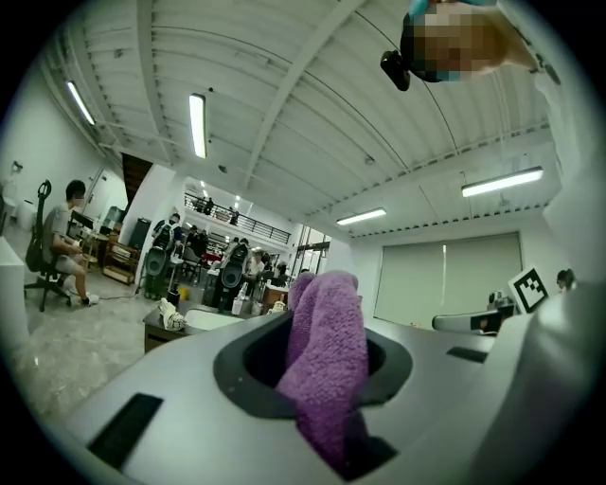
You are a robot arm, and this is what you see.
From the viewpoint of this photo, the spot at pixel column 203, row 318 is 0.72 meters away.
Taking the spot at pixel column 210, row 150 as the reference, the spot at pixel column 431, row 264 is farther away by 0.79 meters.
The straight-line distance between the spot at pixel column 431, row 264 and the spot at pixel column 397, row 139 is 3.12 meters.
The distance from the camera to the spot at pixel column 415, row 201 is 2.26 meters.
